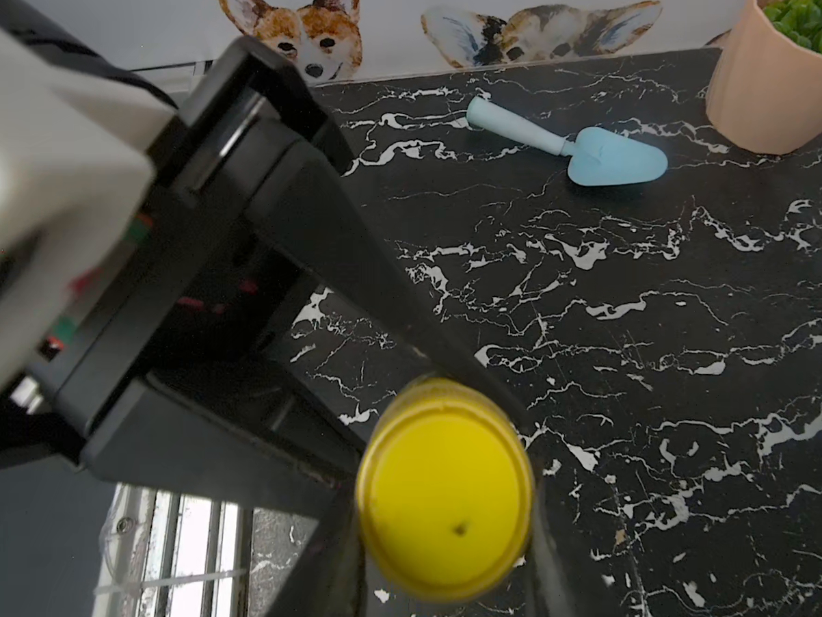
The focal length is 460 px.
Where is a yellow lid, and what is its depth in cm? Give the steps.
Pixel: (442, 495)
Edges: (358, 479), (531, 501)
Size in pixels = sqrt((531 - 358)**2 + (501 - 479)**2) = 174 px
Physical size ~ 3.2 cm
Depth = focal length * physical size / size in pixels = 460 * 3.2 / 174 = 8.5 cm
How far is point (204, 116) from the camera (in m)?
0.104
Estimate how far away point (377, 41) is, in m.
0.545
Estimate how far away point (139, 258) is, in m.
0.095
